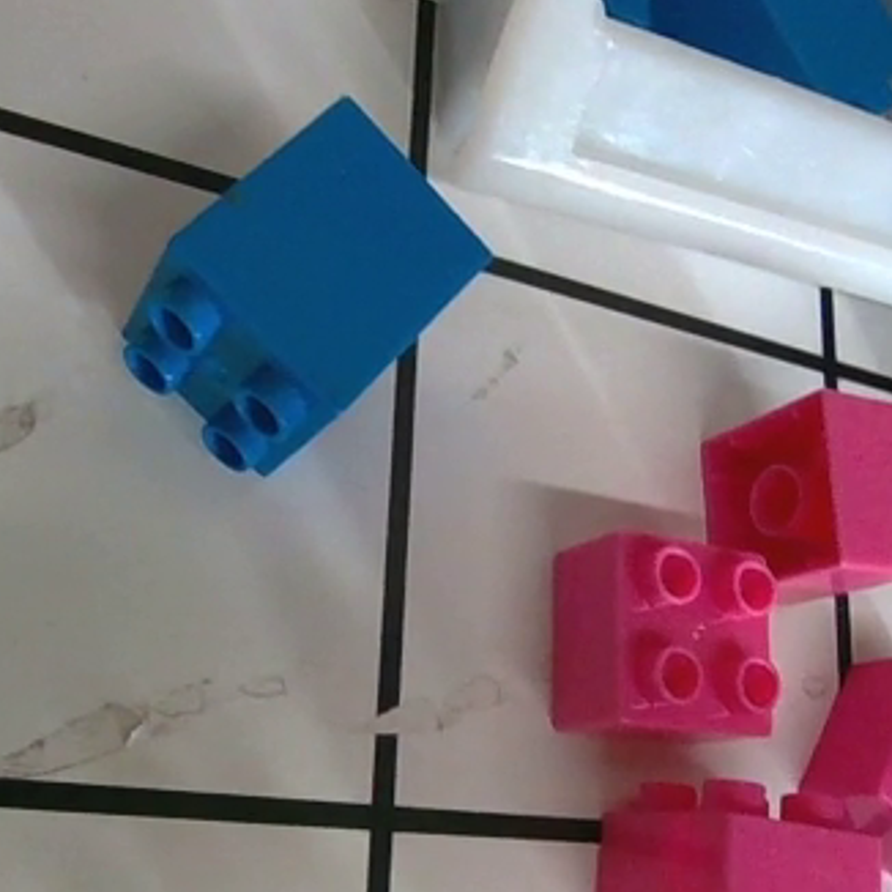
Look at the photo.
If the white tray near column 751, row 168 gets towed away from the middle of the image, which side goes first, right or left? Right.
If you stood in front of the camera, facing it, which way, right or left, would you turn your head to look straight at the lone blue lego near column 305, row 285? Right.
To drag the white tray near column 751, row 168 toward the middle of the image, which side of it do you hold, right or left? Left.
